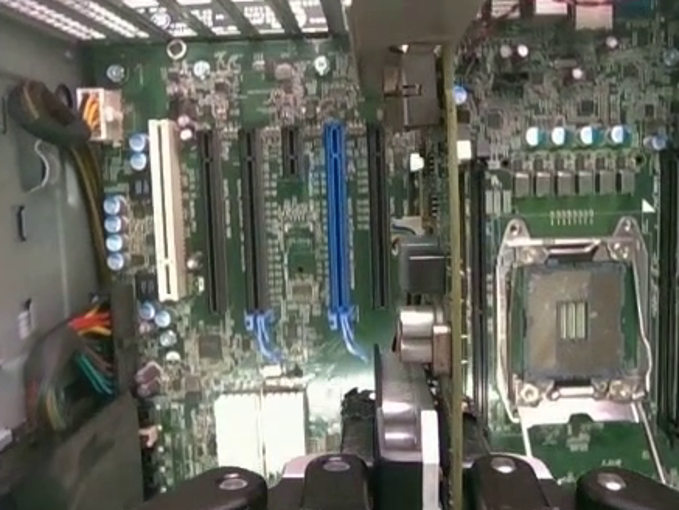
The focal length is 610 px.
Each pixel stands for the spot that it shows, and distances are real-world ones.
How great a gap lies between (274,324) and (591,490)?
0.22 meters

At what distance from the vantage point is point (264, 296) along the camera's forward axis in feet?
1.01

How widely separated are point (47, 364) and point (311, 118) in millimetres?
157

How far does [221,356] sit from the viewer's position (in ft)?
1.03

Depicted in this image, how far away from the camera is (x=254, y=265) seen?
30.2 cm

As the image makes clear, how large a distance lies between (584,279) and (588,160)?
5.8 centimetres

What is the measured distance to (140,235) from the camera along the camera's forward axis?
30.8 centimetres

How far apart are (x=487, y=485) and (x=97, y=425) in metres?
0.21

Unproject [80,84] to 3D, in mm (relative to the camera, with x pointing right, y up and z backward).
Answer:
(-126, 83, -300)

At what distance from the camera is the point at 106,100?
284 millimetres

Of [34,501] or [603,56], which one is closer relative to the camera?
[34,501]

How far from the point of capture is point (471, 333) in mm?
304

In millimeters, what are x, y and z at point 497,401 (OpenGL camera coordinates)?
(80, -74, -307)

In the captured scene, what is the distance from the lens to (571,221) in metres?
0.29

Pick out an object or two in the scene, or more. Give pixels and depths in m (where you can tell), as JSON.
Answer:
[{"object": "gpu", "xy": [426, 0]}, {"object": "green motherboard", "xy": [580, 111], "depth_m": 0.288}, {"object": "bare processor socket", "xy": [571, 321], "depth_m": 0.300}]

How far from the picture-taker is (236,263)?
0.31 metres

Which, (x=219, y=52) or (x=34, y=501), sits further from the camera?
(x=219, y=52)

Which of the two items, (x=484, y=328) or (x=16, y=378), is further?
(x=484, y=328)
